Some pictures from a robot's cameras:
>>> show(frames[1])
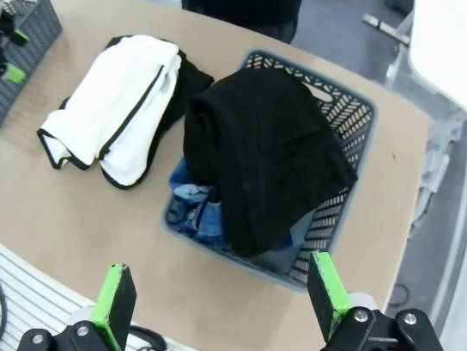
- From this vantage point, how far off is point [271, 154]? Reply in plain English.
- Roughly 39.3 centimetres from the viewpoint.
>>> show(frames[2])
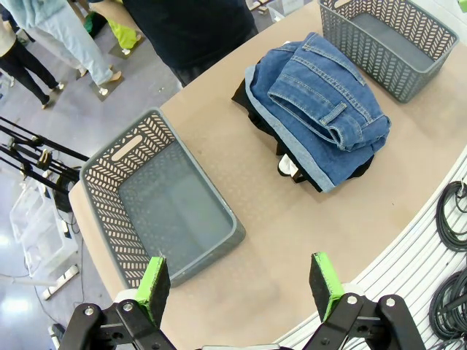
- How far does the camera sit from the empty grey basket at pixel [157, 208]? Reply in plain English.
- 56.0 centimetres or so.
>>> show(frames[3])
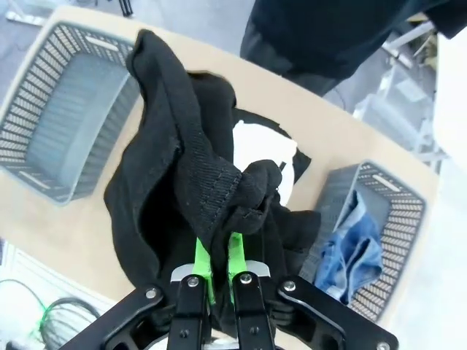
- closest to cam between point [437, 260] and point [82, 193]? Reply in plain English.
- That's point [82, 193].
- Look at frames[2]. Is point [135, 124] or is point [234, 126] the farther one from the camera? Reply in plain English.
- The more distant is point [234, 126].
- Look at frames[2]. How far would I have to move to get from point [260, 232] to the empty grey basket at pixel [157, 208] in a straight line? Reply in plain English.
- Roughly 23.1 centimetres.
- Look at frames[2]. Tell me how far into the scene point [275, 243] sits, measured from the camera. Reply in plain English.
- I'd estimate 48.0 centimetres.
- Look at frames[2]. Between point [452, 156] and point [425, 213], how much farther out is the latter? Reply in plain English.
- Roughly 10.5 centimetres farther from the camera.
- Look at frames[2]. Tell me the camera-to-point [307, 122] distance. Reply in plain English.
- Somewhere near 41.7 centimetres.
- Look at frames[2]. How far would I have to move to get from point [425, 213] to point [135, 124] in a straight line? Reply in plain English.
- Roughly 71.2 centimetres.
